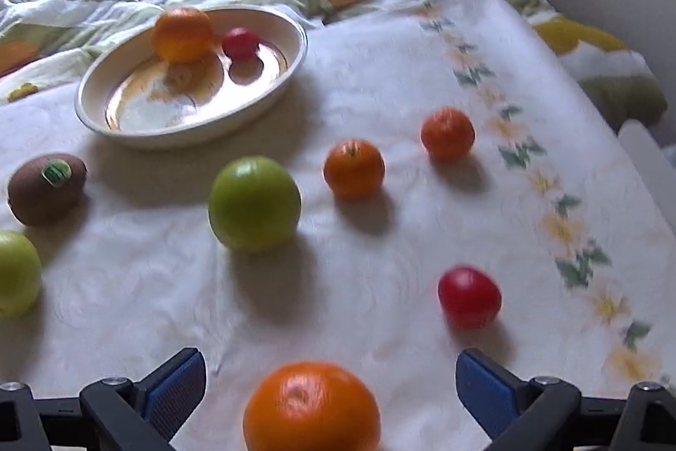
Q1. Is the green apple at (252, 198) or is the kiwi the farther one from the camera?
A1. kiwi

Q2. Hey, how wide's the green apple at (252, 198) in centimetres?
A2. 5.0

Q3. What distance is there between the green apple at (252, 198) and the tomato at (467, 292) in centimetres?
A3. 11.8

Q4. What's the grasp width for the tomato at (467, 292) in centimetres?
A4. 2.9

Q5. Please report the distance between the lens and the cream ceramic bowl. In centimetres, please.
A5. 37.0

